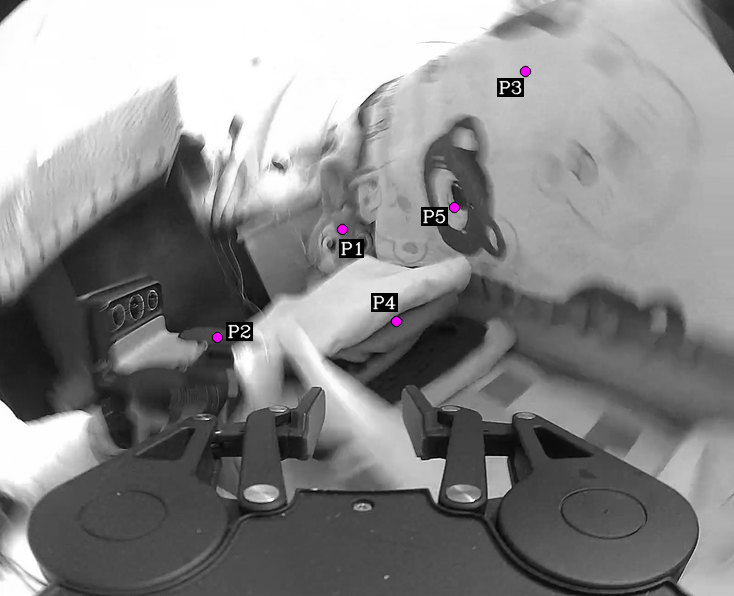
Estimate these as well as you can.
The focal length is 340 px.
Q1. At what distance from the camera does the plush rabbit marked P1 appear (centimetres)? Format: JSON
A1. {"result_cm": 81.9}

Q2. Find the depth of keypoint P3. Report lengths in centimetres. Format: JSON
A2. {"result_cm": 31.7}

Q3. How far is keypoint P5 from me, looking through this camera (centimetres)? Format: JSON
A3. {"result_cm": 57.6}

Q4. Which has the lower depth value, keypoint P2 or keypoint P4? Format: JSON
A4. {"result": "keypoint P2"}

